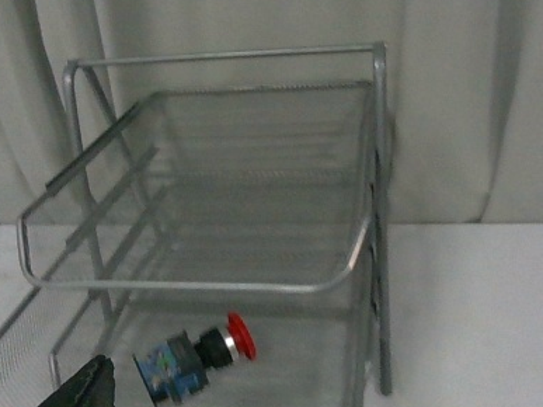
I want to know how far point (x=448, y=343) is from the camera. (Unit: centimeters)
52.4 cm.
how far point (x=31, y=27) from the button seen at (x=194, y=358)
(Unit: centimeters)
45.2 cm.
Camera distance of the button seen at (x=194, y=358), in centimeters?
37.4 cm.
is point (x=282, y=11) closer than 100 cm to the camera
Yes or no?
Yes.
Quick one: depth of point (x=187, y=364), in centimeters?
37.0 cm.
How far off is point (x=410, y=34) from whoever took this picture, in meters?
0.566 m.
